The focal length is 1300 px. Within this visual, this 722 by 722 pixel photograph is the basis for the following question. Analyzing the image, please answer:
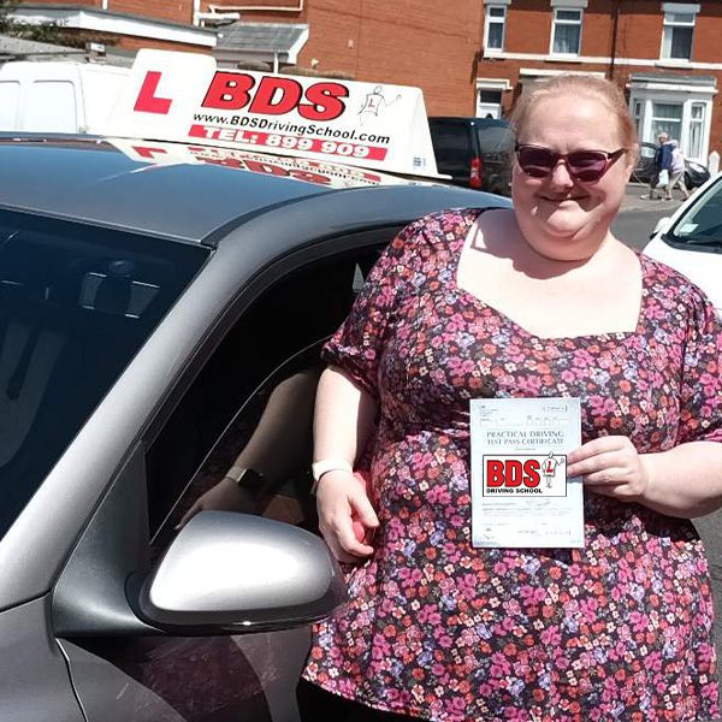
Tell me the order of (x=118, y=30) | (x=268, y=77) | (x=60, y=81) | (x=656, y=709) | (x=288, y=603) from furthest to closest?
(x=118, y=30), (x=60, y=81), (x=268, y=77), (x=656, y=709), (x=288, y=603)

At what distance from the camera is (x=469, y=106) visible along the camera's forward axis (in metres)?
36.0

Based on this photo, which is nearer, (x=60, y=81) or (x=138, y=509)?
(x=138, y=509)

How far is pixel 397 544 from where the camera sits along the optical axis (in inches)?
83.8

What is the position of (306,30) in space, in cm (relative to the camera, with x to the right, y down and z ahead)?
(-124, -751, 2952)

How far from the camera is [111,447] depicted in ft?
6.31

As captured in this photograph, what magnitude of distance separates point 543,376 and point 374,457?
35cm

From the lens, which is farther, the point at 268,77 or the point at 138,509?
the point at 268,77

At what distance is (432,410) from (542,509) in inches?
9.5

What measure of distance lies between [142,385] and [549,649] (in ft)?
2.53

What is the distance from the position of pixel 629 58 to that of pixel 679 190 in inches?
483

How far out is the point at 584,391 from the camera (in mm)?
2098

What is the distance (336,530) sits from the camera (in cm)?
216

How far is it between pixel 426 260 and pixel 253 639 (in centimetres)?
71

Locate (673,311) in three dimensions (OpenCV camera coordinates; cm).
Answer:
(53, -9, 222)

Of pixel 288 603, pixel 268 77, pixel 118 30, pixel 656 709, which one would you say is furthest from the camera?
pixel 118 30

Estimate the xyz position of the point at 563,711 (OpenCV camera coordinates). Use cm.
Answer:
(33, 57, 212)

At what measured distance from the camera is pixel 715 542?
562cm

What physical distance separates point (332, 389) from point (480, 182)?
1721 cm

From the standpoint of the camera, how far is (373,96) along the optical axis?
4.12 m

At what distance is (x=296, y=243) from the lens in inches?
92.5

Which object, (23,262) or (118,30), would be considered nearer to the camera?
(23,262)

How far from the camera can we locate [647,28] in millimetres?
45312
